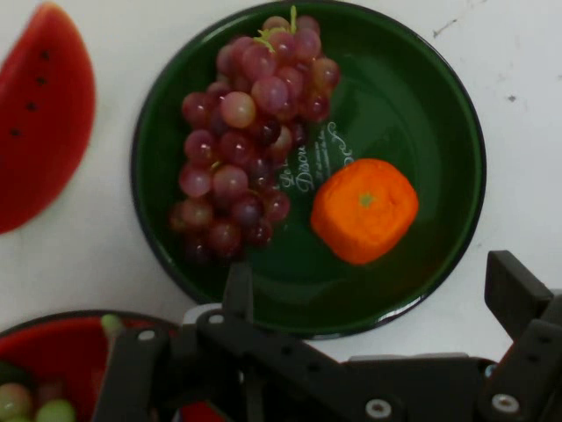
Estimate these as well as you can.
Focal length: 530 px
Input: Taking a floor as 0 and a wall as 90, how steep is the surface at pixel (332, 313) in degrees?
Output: 55 degrees
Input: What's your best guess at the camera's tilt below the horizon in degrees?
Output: 76 degrees
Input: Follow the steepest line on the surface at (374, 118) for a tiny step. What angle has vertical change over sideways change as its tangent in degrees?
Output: 4 degrees
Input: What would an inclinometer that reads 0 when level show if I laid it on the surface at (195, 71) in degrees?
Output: 58 degrees
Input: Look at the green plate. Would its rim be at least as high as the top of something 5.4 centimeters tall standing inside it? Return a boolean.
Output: False
